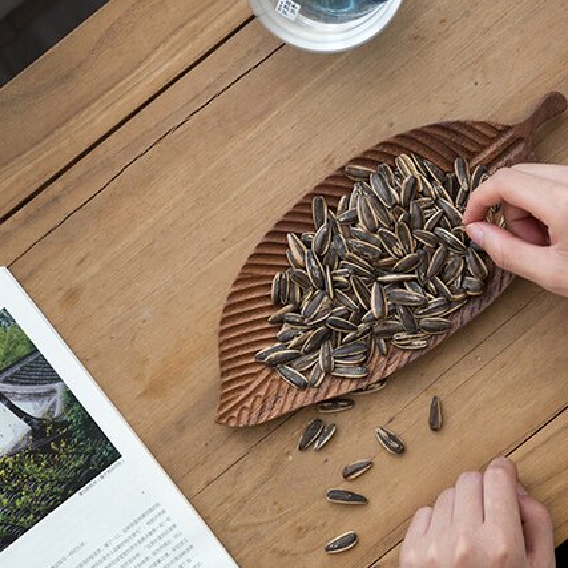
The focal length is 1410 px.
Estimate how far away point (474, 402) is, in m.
0.82
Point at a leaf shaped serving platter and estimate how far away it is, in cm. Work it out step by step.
Location: (269, 260)
Opposite edges: (216, 414), (556, 92)
Size in pixels = √((556 − 216)² + (414 − 92)²) = 468 px
Real size ≈ 27.4 cm
Distance from the camera = focal length × real size ÷ size in pixels = 1410 × 27.4 ÷ 468 = 82.6 cm
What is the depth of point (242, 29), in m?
0.83
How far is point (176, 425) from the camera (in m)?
0.83
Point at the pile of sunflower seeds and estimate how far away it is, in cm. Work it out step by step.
Location: (375, 272)
Opposite edges: (280, 373), (476, 168)
Size in pixels = √((476 − 280)² + (373 − 168)²) = 284 px
Real size ≈ 16.7 cm
Distance from the camera = focal length × real size ÷ size in pixels = 1410 × 16.7 ÷ 284 = 82.9 cm
